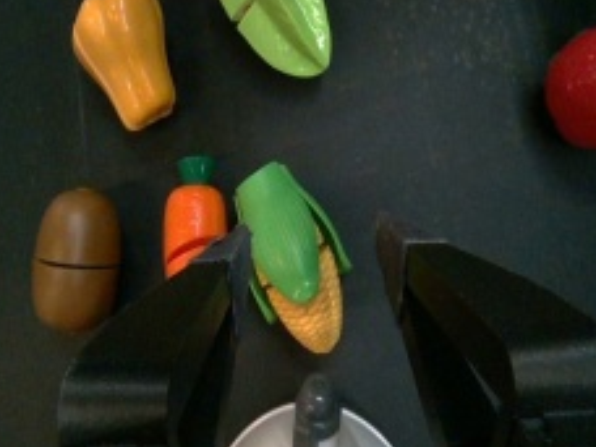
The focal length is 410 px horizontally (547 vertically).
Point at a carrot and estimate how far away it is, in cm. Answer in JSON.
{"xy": [194, 218], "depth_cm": 20.5}
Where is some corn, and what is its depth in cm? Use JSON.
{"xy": [294, 260], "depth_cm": 19.9}
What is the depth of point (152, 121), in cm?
22.9
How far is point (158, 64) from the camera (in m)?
0.221
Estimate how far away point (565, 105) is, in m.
0.213
